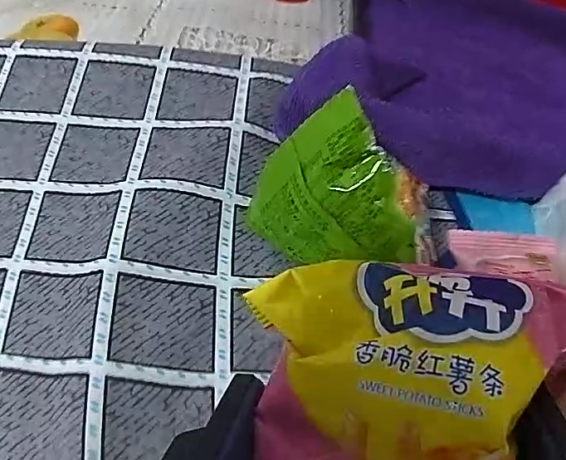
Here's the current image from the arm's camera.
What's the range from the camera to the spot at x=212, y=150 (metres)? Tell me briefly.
Maybe 0.223 meters.
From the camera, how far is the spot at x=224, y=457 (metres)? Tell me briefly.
Maybe 0.083 meters.
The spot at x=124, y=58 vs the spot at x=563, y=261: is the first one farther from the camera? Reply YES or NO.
YES
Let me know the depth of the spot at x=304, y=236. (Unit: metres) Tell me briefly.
0.181 meters, roughly.
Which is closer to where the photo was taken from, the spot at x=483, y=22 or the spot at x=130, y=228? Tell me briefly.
I'd say the spot at x=130, y=228.
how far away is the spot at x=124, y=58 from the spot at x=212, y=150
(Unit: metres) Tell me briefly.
Around 0.079 meters, point to point.
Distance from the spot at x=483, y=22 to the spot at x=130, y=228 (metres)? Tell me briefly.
They're about 0.302 meters apart.
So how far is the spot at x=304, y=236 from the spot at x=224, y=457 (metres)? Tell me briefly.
About 0.107 meters apart.
